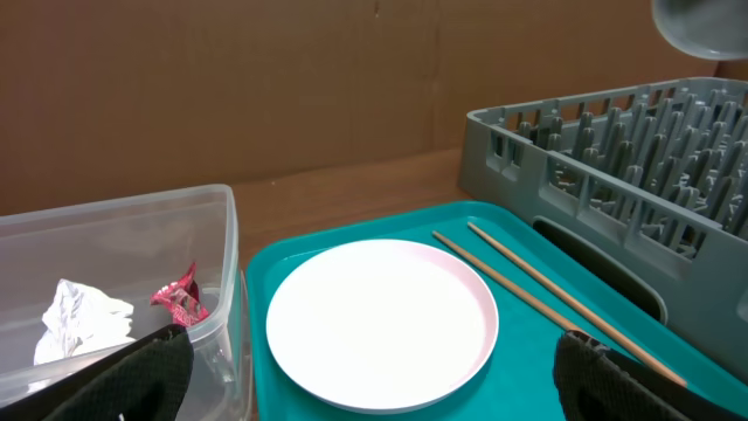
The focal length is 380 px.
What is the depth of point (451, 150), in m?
0.669
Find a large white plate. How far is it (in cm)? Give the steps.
Location: (380, 322)
Edge pixels: (265, 325), (498, 325)
Size in the image = 498 - 265 = 233 px
True size: about 17.9 cm
Distance = focal length * true size / size in the image = 380 * 17.9 / 233 = 29.2 cm
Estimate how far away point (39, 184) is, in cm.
51.4
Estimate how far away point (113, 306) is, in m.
0.297
